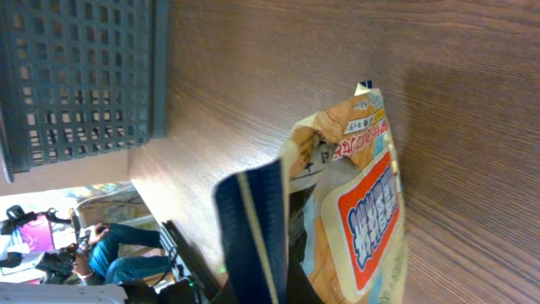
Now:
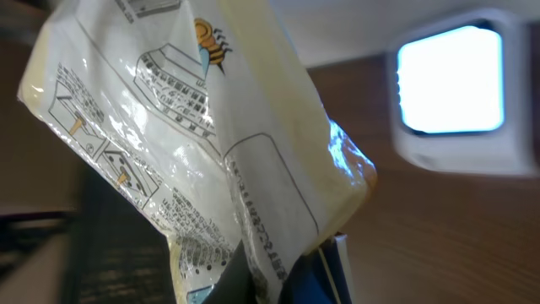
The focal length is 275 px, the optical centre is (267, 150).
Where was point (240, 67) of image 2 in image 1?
moved
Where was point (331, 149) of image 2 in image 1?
moved
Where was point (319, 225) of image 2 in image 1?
moved
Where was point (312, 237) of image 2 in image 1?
moved
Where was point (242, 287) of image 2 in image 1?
on the gripper
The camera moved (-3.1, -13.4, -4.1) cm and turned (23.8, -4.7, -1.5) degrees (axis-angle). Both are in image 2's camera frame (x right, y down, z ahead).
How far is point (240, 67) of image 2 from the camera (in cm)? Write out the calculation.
In image 1: it moved, so can't triangulate
Depth ≈ 9.1 cm
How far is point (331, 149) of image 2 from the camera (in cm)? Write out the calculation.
In image 1: it moved, so can't triangulate
Depth ≈ 9.6 cm
